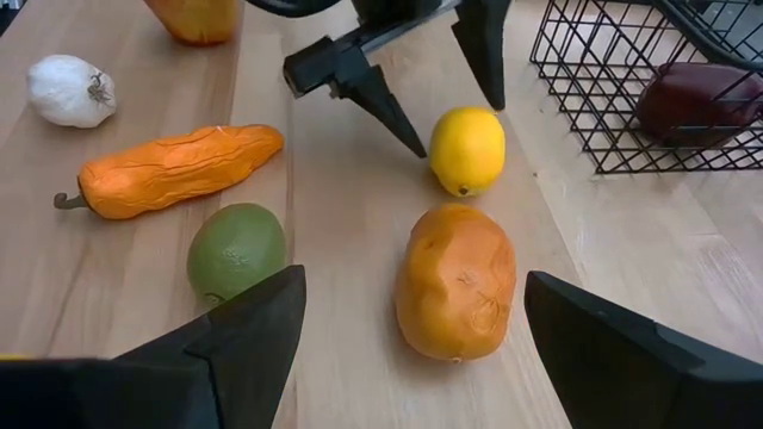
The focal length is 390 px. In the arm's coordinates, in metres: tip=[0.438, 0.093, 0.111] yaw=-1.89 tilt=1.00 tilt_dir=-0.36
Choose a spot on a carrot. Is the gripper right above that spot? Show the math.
Carrot: at (179, 171)
Spot straight below the gripper: (388, 384)
Error right in the image: about -0.128 m
Error up in the image: about 0.107 m
Image right, in the arm's axes = (cos(yaw), sin(yaw)) = (cos(-1.89), sin(-1.89)) = (-0.314, -0.949)
Image up, in the arm's axes = (-sin(yaw), cos(yaw)) = (0.949, -0.314)
Move = error right * image right + error up * image up = -0.128 * (-0.314, -0.949) + 0.107 * (0.949, -0.314) = (0.142, 0.088) m
Goal = tip + move = (0.438, 0.093) + (0.142, 0.088) = (0.580, 0.181) m
Distance to move = sqrt(0.142^2 + 0.088^2) = 0.167 m
Lined up (within 0.02 m)? 0.167 >= 0.02, so no
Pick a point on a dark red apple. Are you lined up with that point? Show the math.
Dark red apple: at (698, 101)
Spot straight below the gripper: (388, 384)
Error right in the image: about 0.241 m
Error up in the image: about 0.203 m
Image right, in the arm's axes = (cos(yaw), sin(yaw)) = (cos(-1.89), sin(-1.89)) = (-0.314, -0.949)
Image up, in the arm's axes = (-sin(yaw), cos(yaw)) = (0.949, -0.314)
Move = error right * image right + error up * image up = 0.241 * (-0.314, -0.949) + 0.203 * (0.949, -0.314) = (0.117, -0.292) m
Goal = tip + move = (0.438, 0.093) + (0.117, -0.292) = (0.555, -0.199) m
Distance to move = sqrt(0.117^2 + (-0.292)^2) = 0.315 m
Lined up (within 0.02 m)? 0.315 >= 0.02, so no
